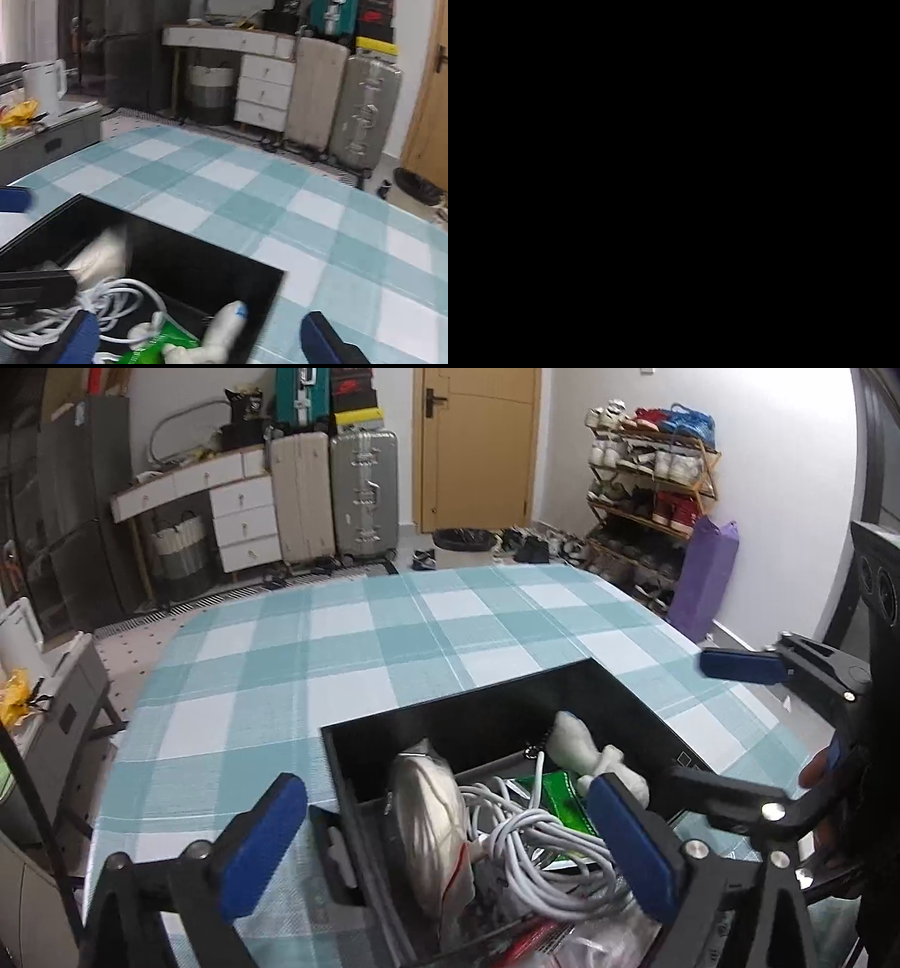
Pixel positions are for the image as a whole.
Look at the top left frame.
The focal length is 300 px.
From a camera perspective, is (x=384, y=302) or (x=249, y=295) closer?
(x=249, y=295)

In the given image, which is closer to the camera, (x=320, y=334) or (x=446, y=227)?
(x=320, y=334)

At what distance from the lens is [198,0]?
7.071ft

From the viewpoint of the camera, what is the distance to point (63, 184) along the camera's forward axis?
37.5 centimetres

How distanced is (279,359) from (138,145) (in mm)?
429

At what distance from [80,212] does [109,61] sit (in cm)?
243.9

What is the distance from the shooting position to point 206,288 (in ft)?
0.663

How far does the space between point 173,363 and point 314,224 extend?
10.73 inches

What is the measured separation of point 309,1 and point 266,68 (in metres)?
0.571

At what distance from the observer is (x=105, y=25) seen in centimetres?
212.9

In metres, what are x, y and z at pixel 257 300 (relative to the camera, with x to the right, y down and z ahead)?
(0.023, 0.076, 0.181)

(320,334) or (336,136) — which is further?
(336,136)

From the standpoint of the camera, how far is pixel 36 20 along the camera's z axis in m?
2.400

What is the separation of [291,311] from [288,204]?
0.186m

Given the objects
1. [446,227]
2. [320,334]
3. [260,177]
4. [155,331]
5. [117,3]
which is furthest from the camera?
[117,3]

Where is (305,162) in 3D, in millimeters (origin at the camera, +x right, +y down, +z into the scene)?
(497, -132, 1771)

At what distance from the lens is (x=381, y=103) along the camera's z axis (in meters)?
1.506

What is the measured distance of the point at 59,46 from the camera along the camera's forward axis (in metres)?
2.458

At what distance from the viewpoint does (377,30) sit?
4.801 feet

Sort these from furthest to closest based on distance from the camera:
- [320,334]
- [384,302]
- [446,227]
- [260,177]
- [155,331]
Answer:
[446,227] > [260,177] > [384,302] > [155,331] > [320,334]

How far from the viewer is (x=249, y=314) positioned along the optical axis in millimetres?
189

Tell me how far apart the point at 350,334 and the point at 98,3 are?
2.874m

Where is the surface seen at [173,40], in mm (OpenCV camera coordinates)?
(-344, -1051, 1969)
